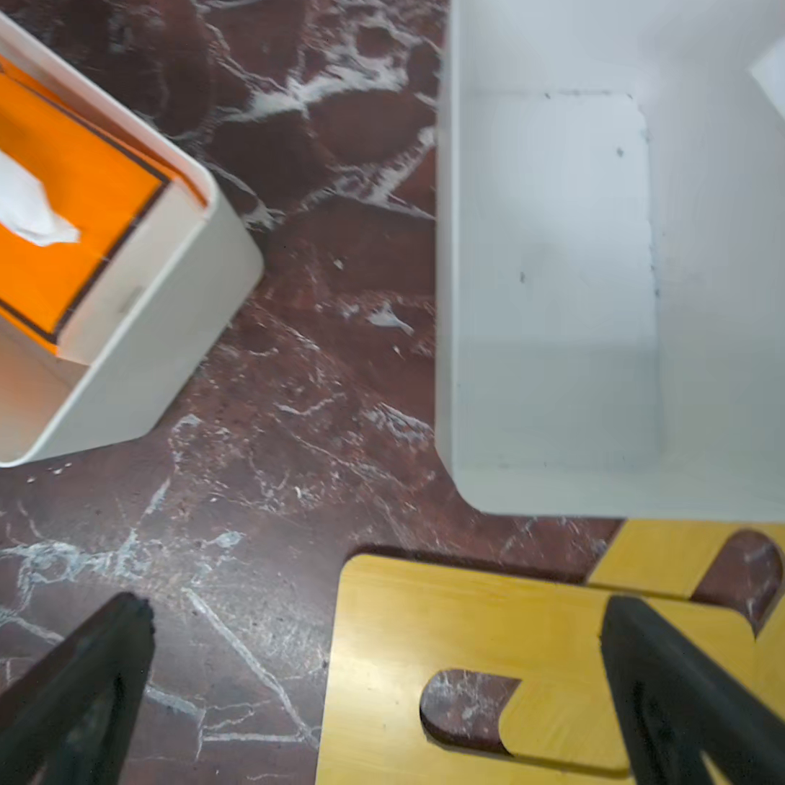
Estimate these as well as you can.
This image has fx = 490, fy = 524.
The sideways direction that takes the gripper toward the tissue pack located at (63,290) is left.
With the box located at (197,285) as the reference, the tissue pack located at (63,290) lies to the left in the picture.
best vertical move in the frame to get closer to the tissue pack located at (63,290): up
